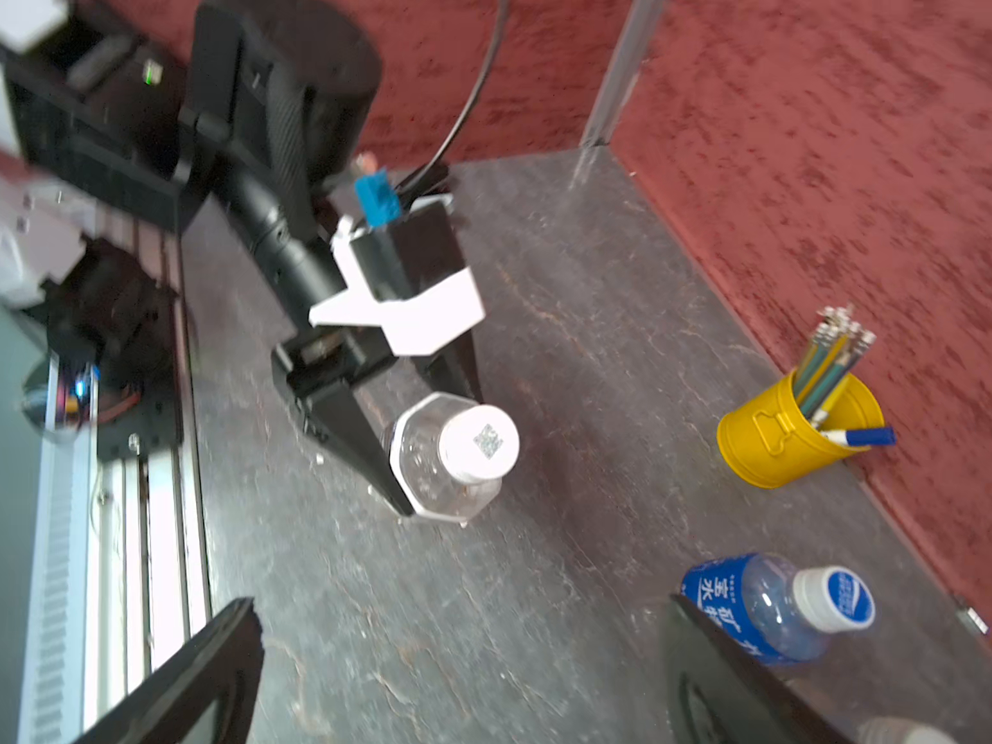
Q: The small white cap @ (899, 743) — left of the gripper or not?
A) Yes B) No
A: B
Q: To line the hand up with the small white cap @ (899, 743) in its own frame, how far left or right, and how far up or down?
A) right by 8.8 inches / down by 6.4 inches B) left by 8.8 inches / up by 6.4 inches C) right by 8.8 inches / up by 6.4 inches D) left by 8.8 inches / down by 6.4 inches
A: A
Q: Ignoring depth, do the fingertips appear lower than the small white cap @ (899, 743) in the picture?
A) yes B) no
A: B
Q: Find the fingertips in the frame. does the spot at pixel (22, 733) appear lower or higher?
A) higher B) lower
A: B
